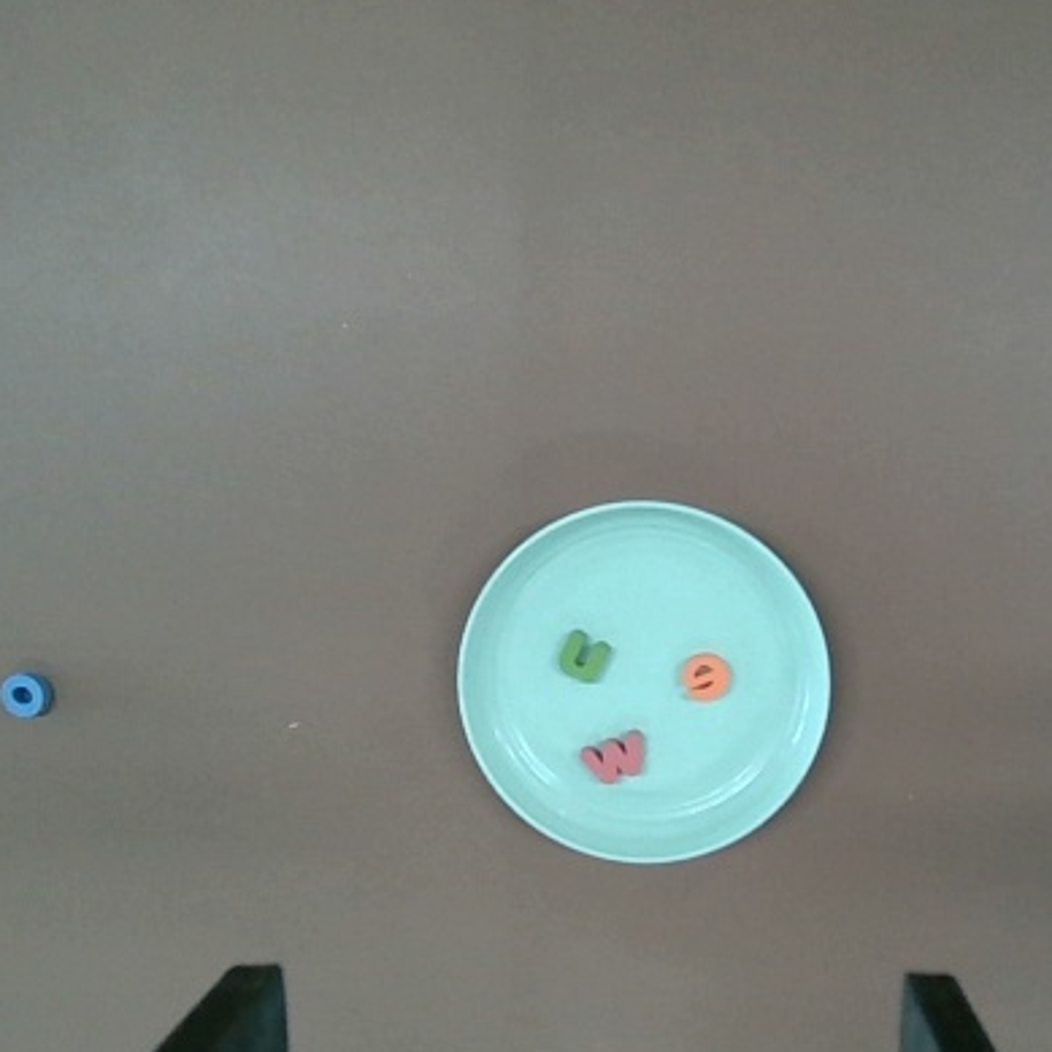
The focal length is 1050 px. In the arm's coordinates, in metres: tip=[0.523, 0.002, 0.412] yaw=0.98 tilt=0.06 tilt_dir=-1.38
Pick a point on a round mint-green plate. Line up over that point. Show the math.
Round mint-green plate: at (661, 582)
Where the gripper would land: (677, 606)
Gap right in the image ≈ -0.008 m
Gap up in the image ≈ 0.012 m
Image right, in the arm's axes = (cos(yaw), sin(yaw)) = (cos(0.98), sin(0.98)) = (0.557, 0.830)
Image up, in the arm's axes = (-sin(yaw), cos(yaw)) = (-0.830, 0.557)
Move = gap right × image right + gap up × image up = -0.008 × (0.557, 0.830) + 0.012 × (-0.830, 0.557) = (-0.014, 0.000) m
Goal = tip + move = (0.523, 0.002) + (-0.014, 0.000) = (0.509, 0.002) m
Length of the move = √((-0.014)² + 0.000²) = 0.014 m
Lined up before the move (within 0.02 m)? 0.014 < 0.02, so yes
